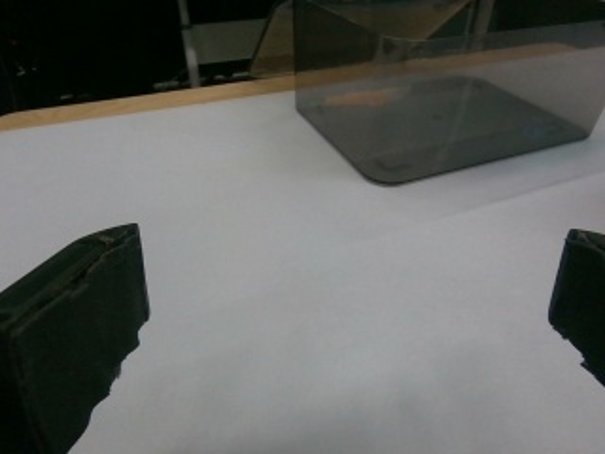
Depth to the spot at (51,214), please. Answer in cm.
About 26.8 cm

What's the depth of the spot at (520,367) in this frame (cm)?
About 17.9 cm

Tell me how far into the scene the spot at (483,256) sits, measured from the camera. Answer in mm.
About 236 mm

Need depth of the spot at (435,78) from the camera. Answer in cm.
About 24.9 cm

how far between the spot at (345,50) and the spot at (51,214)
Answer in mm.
About 222 mm

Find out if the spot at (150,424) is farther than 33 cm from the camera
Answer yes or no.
No

